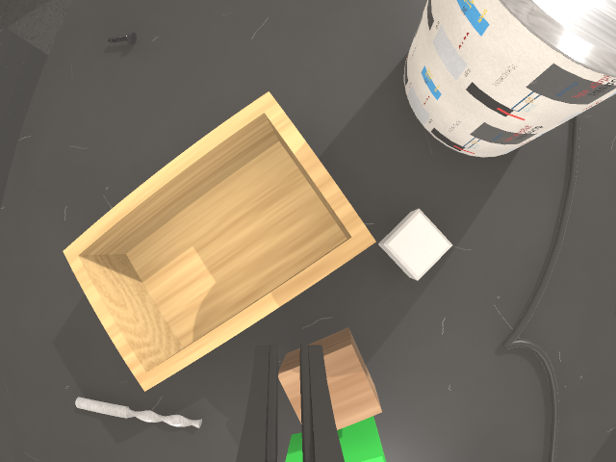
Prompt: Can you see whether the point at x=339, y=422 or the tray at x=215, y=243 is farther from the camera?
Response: I'd go with the tray at x=215, y=243.

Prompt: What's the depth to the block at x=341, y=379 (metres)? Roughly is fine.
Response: Maybe 0.15 m.

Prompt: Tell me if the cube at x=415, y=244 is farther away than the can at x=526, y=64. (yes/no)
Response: Yes.

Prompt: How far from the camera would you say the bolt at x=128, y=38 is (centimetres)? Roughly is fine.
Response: The bolt at x=128, y=38 sits about 19 cm away.

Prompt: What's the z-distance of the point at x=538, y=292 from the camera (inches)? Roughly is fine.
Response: It's 7 in away.

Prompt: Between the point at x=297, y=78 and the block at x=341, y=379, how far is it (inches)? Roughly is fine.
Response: It comes to 6 in.

